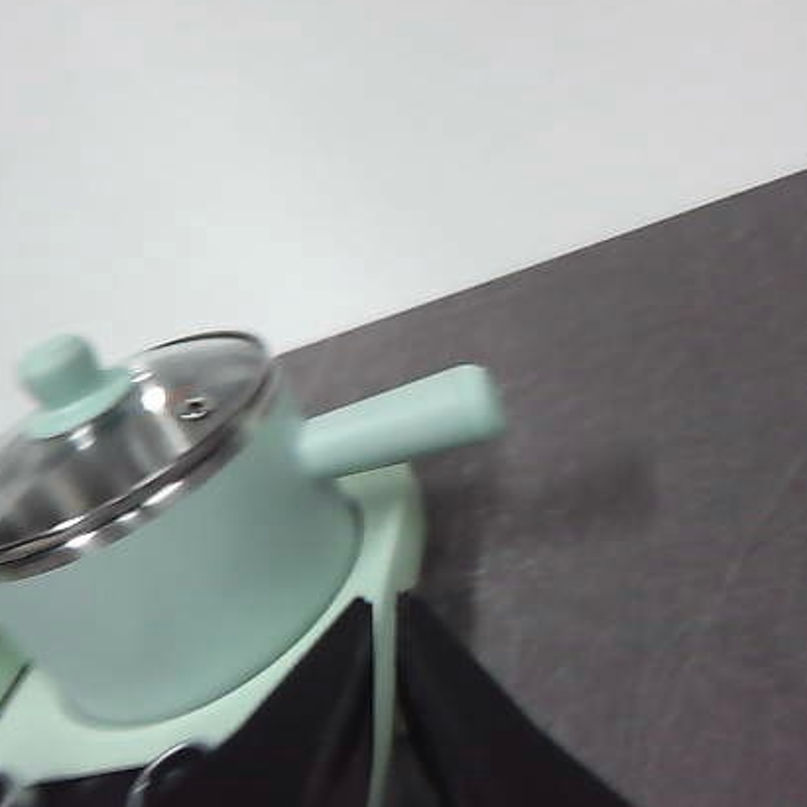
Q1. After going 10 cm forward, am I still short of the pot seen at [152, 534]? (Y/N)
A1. Y

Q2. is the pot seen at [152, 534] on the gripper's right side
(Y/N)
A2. N

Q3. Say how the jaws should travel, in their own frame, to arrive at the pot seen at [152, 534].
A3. left 8.1 cm, down 8.1 cm, forward 17.1 cm

